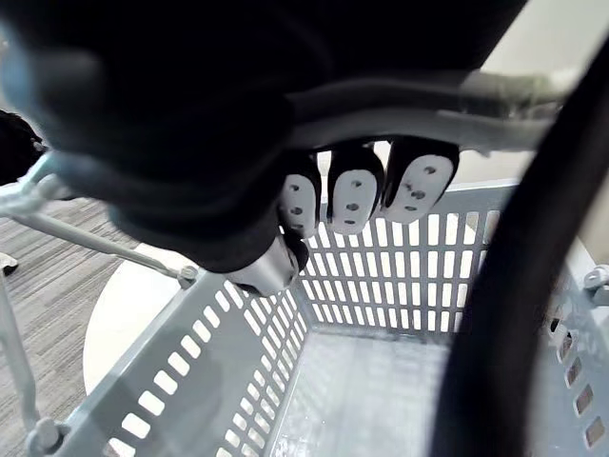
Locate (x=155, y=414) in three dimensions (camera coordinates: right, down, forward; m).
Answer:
(-0.084, 0.105, 0.171)

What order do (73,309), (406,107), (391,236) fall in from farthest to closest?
(73,309), (391,236), (406,107)

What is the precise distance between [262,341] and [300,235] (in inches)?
7.95

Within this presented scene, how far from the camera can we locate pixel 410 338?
324mm

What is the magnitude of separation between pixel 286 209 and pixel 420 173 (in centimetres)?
4.0

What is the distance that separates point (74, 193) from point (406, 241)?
246mm

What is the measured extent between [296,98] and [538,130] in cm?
5.6

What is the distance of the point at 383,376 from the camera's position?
11.90 inches

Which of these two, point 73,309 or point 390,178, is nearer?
point 390,178

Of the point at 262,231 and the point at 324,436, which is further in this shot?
the point at 324,436

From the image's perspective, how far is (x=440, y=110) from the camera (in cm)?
6.6

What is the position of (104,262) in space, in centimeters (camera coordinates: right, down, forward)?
(-75.5, 9.1, 112.6)

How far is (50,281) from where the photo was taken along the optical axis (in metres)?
1.088

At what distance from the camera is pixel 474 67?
0.198 feet

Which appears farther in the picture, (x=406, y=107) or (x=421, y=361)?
(x=421, y=361)

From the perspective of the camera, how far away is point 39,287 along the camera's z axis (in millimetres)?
1074

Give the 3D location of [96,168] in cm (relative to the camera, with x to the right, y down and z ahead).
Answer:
(-4.0, -1.4, 5.8)

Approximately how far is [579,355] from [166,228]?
21.8 centimetres

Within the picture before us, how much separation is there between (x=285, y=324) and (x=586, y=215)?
275 millimetres

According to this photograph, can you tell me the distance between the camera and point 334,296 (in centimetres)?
33.1

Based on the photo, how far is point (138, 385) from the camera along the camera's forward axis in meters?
0.160

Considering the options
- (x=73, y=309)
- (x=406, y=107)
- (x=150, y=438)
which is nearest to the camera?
(x=406, y=107)

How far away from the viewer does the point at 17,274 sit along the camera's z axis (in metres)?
1.144
